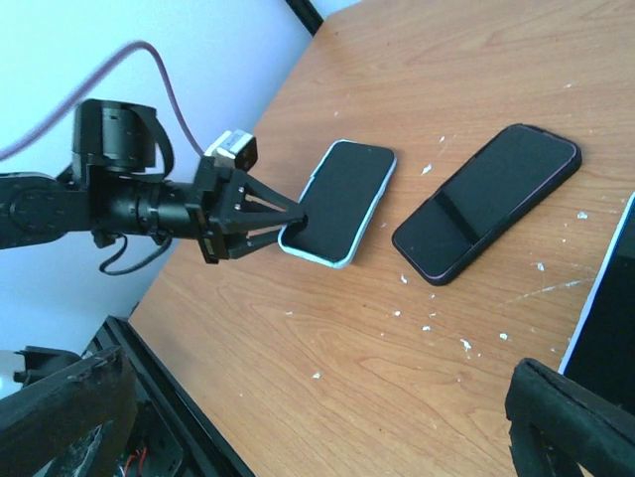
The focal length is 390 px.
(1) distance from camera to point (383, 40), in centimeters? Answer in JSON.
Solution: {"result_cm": 58.9}
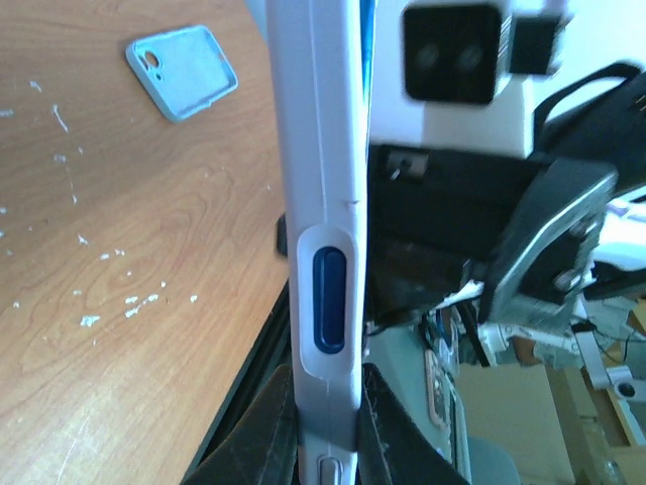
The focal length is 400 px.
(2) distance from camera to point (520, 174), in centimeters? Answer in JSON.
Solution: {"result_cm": 16.0}
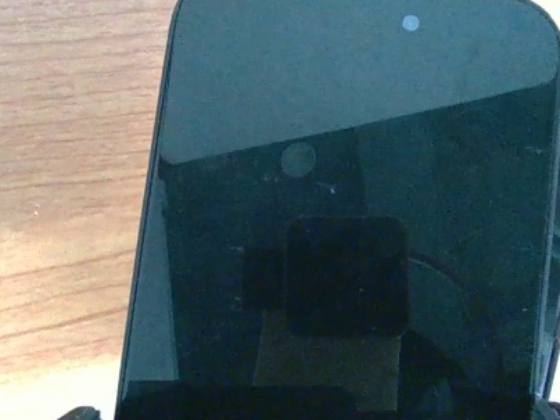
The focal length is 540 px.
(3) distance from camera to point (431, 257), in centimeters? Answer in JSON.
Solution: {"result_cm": 8.8}
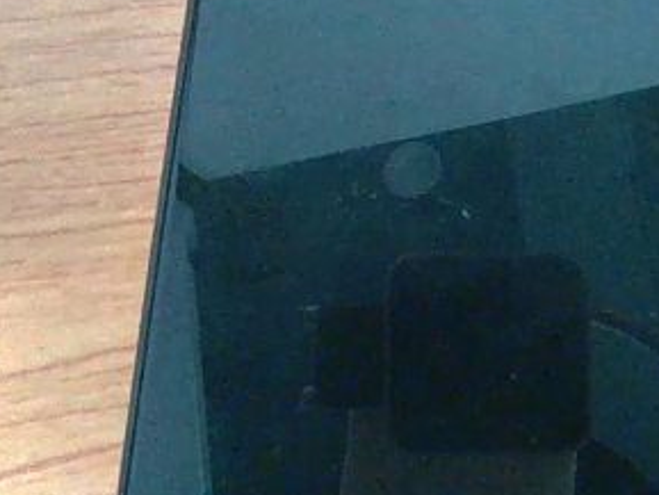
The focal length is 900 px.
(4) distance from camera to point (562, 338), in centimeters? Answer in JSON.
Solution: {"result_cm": 8.8}
